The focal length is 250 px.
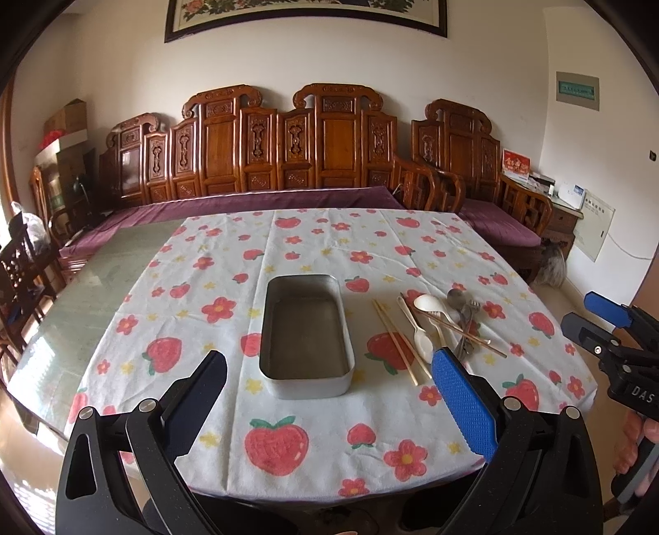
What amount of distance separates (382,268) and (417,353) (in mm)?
238

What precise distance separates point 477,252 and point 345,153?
3.281 feet

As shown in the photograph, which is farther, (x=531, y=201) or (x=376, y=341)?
(x=531, y=201)

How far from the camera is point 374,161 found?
4.449ft

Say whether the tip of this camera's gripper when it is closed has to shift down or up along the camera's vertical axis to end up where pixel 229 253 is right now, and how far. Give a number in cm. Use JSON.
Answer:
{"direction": "up", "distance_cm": 10.1}

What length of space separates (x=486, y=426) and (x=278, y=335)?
14.51 inches

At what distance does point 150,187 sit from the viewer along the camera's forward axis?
1284mm

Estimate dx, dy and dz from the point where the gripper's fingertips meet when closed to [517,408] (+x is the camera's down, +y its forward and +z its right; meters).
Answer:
(0.009, -0.070, 0.064)

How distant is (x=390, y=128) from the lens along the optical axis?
1272mm

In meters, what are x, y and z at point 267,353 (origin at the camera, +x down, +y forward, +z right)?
(0.107, 0.351, -0.090)

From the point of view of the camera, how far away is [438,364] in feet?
0.35

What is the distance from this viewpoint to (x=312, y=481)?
0.22 metres

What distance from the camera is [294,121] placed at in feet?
4.05

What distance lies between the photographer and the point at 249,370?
1.138ft

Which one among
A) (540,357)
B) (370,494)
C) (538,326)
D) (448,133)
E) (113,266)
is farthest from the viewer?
(448,133)

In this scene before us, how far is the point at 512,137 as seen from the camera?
1.29 metres

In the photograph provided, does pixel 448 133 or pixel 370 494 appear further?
pixel 448 133

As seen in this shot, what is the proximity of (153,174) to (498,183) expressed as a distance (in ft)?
7.62

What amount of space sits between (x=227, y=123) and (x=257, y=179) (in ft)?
1.35

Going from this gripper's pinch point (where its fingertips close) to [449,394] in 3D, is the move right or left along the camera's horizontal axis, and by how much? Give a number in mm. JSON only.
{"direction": "right", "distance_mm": 52}

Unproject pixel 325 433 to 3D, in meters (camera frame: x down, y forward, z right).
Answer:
(0.192, 0.275, -0.004)

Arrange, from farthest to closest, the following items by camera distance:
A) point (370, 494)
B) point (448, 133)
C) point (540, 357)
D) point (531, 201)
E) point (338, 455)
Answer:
point (448, 133)
point (531, 201)
point (540, 357)
point (338, 455)
point (370, 494)

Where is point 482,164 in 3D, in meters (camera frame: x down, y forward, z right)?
(-0.782, 1.359, 1.043)

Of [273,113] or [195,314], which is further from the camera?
[273,113]

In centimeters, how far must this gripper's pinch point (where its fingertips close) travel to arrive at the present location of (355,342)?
27.8

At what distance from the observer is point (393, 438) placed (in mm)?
267

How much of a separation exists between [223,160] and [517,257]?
1733 mm
